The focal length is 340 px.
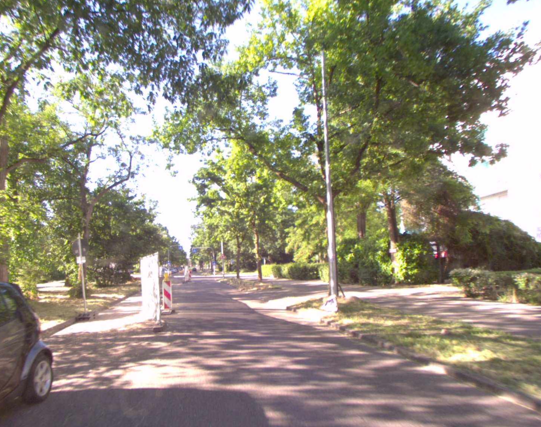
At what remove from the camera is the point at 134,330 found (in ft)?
28.5

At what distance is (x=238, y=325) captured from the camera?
9640 mm

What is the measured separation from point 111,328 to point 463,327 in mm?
9167

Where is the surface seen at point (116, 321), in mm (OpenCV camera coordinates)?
(-5163, 3560, 10319)

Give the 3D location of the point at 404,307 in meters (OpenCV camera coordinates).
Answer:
(4.46, 3.27, 12.28)

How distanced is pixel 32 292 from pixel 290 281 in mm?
21087

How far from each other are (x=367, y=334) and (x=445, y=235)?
11762 mm

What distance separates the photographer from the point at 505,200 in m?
30.6

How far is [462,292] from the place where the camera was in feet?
45.7

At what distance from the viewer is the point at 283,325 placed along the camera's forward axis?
9.75 meters

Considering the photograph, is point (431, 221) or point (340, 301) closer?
point (340, 301)

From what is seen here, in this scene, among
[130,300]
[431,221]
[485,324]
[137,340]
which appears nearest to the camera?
[137,340]

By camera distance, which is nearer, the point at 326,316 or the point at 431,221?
the point at 326,316

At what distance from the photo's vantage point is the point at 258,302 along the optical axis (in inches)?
632

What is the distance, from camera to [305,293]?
18.6m

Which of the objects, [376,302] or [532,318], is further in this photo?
[376,302]

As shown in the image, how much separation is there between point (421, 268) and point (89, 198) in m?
20.6

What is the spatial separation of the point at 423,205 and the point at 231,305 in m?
11.7

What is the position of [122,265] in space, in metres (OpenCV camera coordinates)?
(-14.28, 4.85, 30.46)

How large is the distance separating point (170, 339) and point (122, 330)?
2.17m

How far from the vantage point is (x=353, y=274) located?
22211 millimetres

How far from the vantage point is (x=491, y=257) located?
18481 mm

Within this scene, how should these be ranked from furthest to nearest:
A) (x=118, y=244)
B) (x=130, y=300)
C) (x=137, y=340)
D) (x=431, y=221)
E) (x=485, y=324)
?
(x=118, y=244) → (x=130, y=300) → (x=431, y=221) → (x=485, y=324) → (x=137, y=340)
